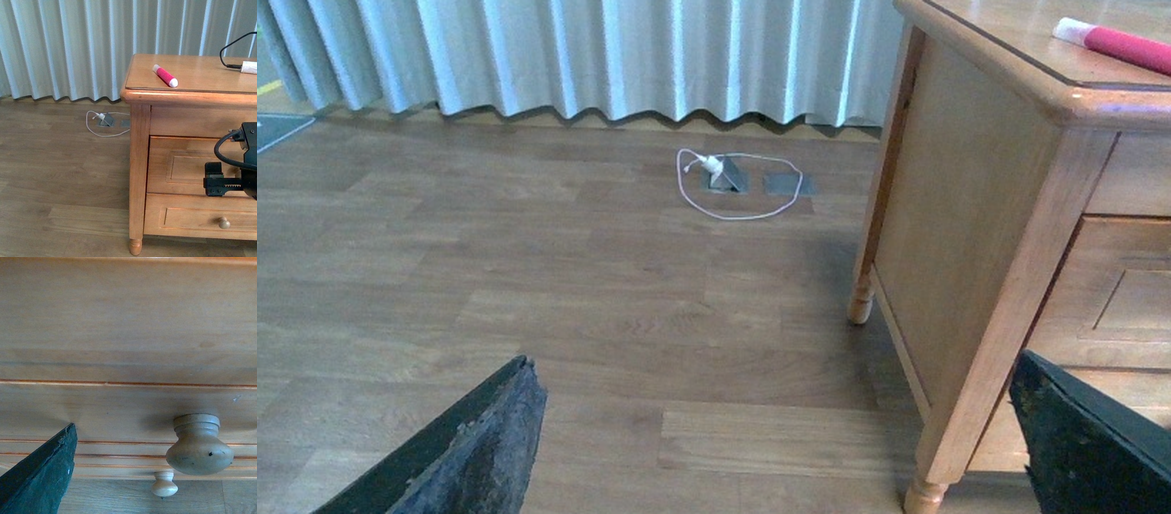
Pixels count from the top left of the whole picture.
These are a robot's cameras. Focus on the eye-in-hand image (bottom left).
- how to center the jaws on the drawer located at column 79, row 402? left or right, up or down, how much
- The offset is 3.2 cm left and 2.2 cm up.
- What's the depth to the drawer located at column 79, row 402?
- Depth: 8.0 cm.
